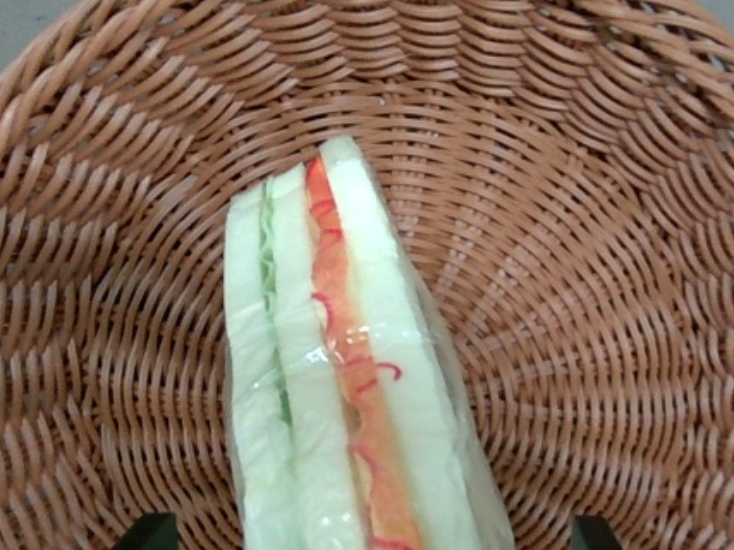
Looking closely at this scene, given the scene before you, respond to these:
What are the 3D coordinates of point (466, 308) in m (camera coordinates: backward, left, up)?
(-0.231, -0.035, -0.012)

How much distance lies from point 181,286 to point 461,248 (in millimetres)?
98

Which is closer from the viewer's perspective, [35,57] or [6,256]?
[35,57]

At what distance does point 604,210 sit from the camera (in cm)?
22.4

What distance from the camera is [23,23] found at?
246 mm

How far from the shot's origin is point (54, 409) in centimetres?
23.8

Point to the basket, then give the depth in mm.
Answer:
[648, 236], 223 mm

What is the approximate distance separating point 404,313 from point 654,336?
0.116 meters

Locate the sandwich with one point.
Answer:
(348, 442)

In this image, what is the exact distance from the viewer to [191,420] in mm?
243

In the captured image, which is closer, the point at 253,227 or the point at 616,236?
the point at 253,227

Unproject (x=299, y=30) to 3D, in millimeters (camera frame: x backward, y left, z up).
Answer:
(-206, 19, 73)

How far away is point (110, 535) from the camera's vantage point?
24.3 centimetres

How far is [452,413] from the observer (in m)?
0.145

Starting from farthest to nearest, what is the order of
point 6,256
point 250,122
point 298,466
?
point 250,122 → point 6,256 → point 298,466

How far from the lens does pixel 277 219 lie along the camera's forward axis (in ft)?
0.603

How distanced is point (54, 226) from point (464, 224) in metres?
0.132

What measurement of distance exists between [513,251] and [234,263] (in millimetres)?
97

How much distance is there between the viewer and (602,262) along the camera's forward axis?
0.226 metres
